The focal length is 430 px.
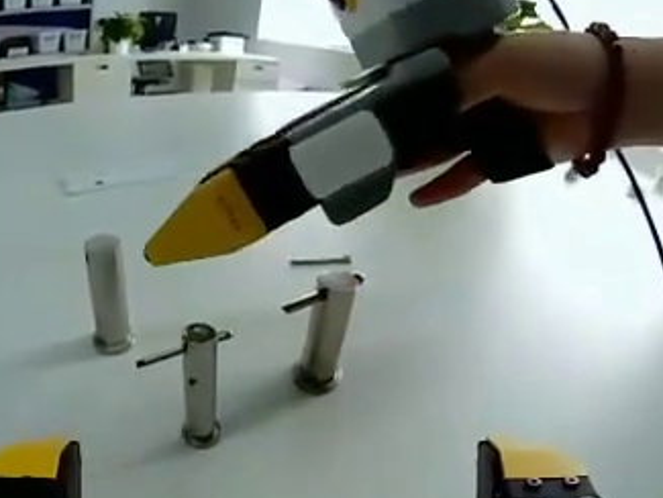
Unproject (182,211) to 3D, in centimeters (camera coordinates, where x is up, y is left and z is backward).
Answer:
(1.5, 6.0, -16.6)

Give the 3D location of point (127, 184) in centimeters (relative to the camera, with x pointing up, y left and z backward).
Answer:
(7.3, 22.3, -43.5)

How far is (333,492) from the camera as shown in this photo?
0.170 m

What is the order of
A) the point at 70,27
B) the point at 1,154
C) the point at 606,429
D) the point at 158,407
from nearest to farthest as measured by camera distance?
1. the point at 158,407
2. the point at 606,429
3. the point at 1,154
4. the point at 70,27

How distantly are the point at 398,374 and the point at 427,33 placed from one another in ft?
0.608

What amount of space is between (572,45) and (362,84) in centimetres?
10.1

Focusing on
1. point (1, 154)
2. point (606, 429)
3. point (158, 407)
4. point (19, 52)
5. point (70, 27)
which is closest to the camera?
point (158, 407)

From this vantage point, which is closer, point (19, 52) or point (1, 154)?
point (1, 154)

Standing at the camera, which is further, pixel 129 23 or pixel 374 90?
pixel 129 23

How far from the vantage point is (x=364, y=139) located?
0.150 meters

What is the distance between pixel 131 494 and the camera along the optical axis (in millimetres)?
145

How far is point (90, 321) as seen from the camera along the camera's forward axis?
0.772ft

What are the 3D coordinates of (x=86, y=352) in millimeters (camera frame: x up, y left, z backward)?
(-59, 137, -212)

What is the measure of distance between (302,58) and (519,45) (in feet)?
12.713

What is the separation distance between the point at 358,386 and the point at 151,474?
121mm

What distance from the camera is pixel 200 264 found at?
12.53 inches

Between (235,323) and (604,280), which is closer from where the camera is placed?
(235,323)

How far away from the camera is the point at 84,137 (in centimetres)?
58.5

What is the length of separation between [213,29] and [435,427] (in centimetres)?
533.1

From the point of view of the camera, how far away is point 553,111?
0.516ft

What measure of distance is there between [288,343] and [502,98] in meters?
0.180

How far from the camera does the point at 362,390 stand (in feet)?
0.763

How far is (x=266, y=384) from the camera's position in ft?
0.733
